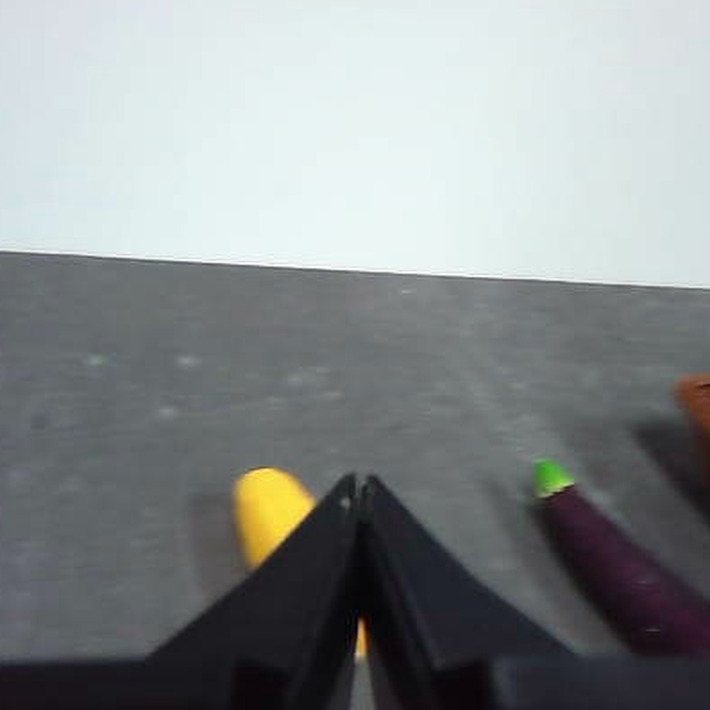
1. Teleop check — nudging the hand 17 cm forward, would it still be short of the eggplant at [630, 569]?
Yes
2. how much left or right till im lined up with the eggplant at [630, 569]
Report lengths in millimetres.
right: 140
